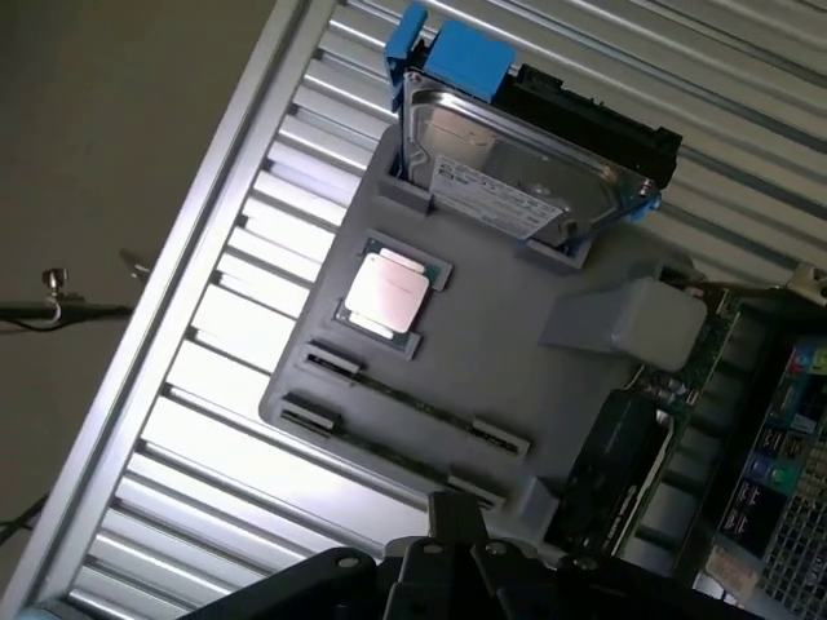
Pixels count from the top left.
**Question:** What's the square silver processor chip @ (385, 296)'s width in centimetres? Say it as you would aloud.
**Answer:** Four centimetres.

